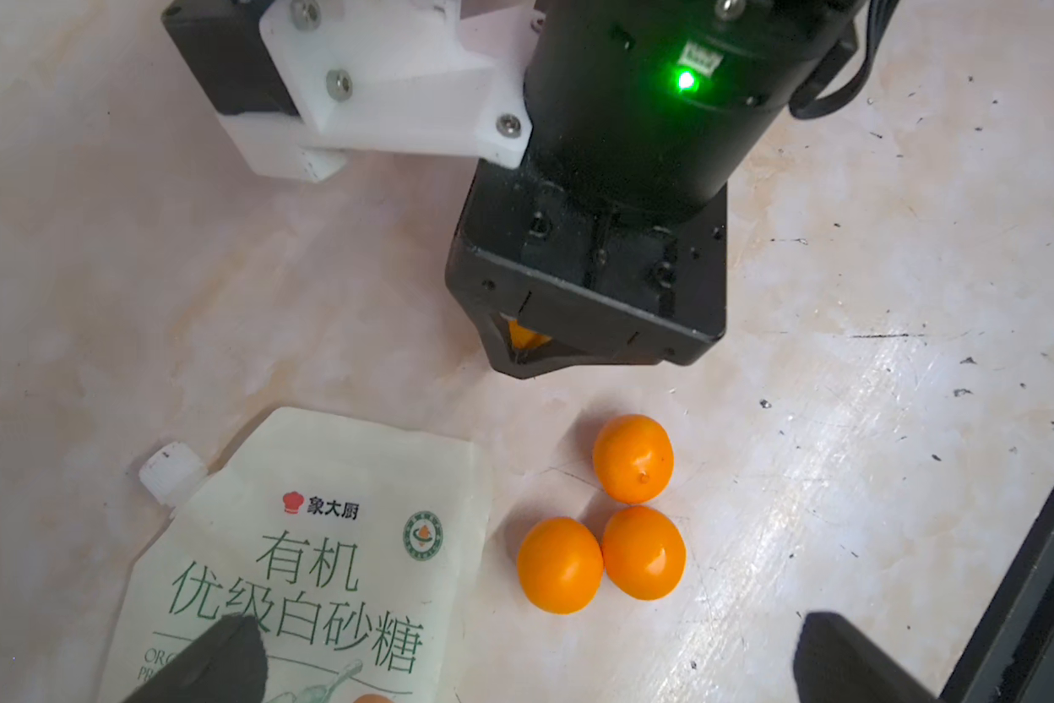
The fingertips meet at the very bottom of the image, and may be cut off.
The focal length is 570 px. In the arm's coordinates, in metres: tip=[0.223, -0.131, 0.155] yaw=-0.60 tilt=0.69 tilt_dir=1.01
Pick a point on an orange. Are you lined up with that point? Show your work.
Orange: at (556, 562)
Going straight down, the gripper lands at: (527, 546)
Offset right in the picture: about 0.011 m
Offset up in the picture: about -0.004 m
Picture right, in the arm's axes = (cos(yaw), sin(yaw)) = (cos(-0.60), sin(-0.60)) = (0.825, -0.565)
Picture up, in the arm's axes = (-sin(yaw), cos(yaw)) = (0.565, 0.825)
Move = offset right * picture right + offset up * picture up = 0.011 * (0.825, -0.565) + (-0.004) * (0.565, 0.825) = (0.007, -0.010) m
Goal = tip + move = (0.223, -0.131) + (0.007, -0.010) = (0.230, -0.141) m
Distance to move = sqrt(0.007^2 + (-0.010)^2) = 0.012 m
Lined up (within 0.02 m)? 0.012 < 0.02, so yes
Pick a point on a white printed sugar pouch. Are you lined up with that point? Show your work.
White printed sugar pouch: at (326, 537)
Going straight down, the gripper lands at: (527, 546)
Offset right in the picture: about -0.081 m
Offset up in the picture: about 0.002 m
Picture right, in the arm's axes = (cos(yaw), sin(yaw)) = (cos(-0.60), sin(-0.60)) = (0.825, -0.565)
Picture up, in the arm's axes = (-sin(yaw), cos(yaw)) = (0.565, 0.825)
Move = offset right * picture right + offset up * picture up = -0.081 * (0.825, -0.565) + 0.002 * (0.565, 0.825) = (-0.066, 0.047) m
Goal = tip + move = (0.223, -0.131) + (-0.066, 0.047) = (0.157, -0.084) m
Distance to move = sqrt((-0.066)^2 + 0.047^2) = 0.081 m
Lined up (within 0.02 m)? 0.081 >= 0.02, so no
